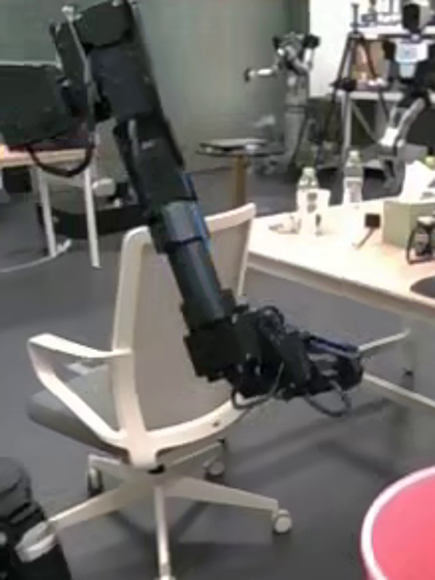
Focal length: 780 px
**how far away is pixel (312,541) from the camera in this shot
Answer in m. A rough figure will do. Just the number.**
2.13

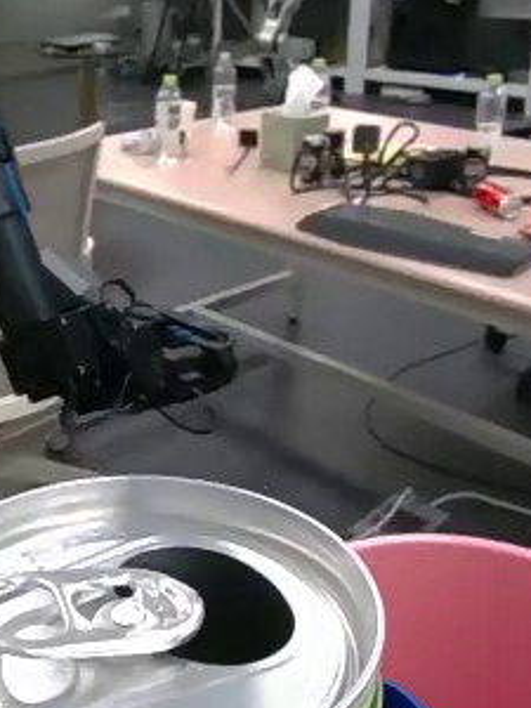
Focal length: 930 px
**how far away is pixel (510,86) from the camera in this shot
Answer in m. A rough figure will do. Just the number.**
6.86

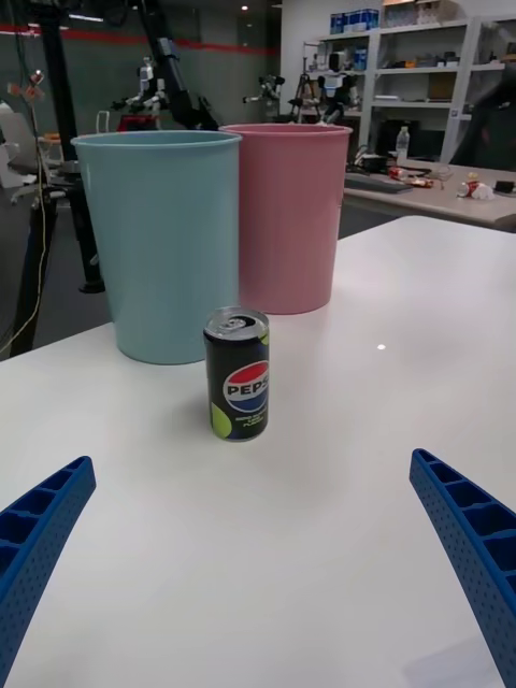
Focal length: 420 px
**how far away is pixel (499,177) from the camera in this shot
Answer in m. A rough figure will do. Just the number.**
2.15

